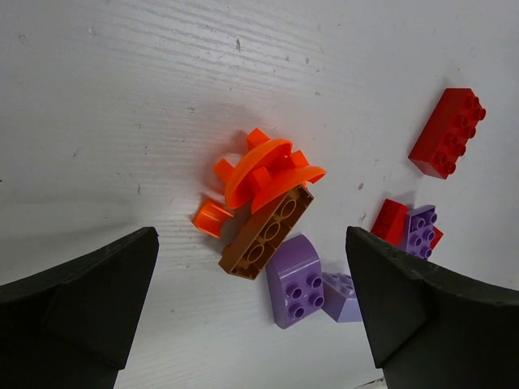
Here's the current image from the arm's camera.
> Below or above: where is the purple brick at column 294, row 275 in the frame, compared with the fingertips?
Below
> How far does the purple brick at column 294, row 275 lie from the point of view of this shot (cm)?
20.1 centimeters
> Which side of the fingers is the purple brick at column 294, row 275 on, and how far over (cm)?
Right 2.7 centimeters
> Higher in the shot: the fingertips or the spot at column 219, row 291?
The fingertips
